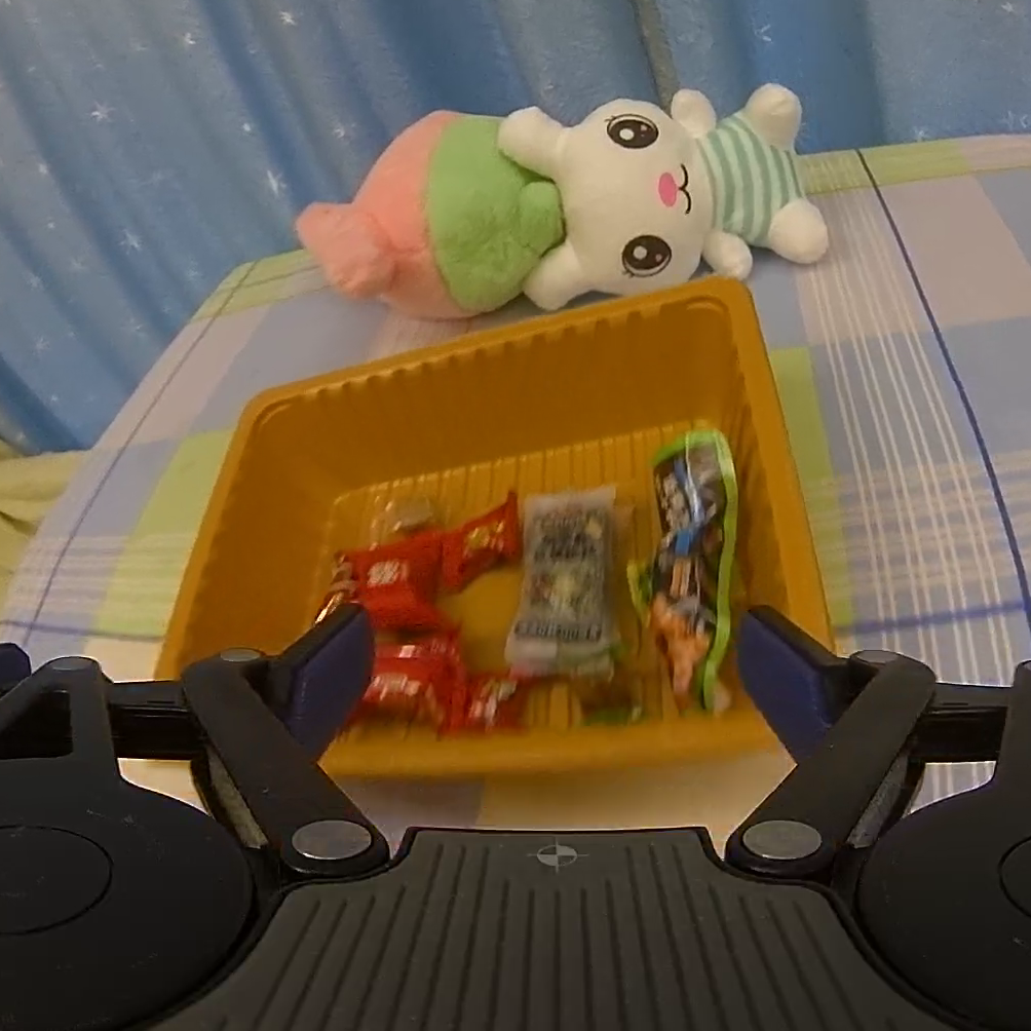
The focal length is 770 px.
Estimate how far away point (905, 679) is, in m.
0.087
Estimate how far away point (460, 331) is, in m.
0.524
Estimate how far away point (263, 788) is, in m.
0.065
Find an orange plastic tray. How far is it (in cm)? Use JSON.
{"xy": [577, 397], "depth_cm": 38.0}
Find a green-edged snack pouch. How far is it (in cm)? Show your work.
Location: (680, 593)
Endpoints: (645, 567), (732, 572)
Span in pixels = √((732 - 645)² + (572 - 567)²) = 87 px
Real span ≈ 3.4 cm
Distance = focal length × real span / span in pixels = 770 × 3.4 / 87 = 30.1 cm
